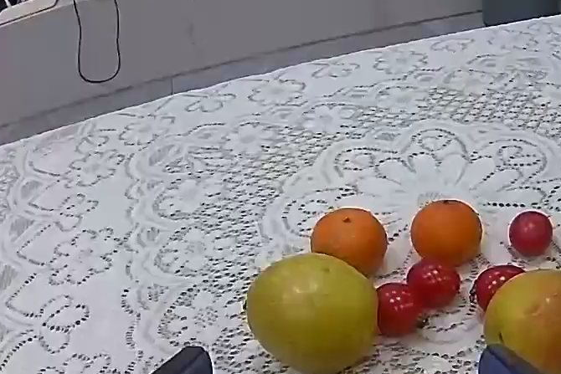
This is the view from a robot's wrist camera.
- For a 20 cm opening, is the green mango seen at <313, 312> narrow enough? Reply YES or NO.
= YES
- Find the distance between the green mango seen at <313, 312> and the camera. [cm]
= 30.8
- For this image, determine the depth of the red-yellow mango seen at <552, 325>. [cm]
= 27.9
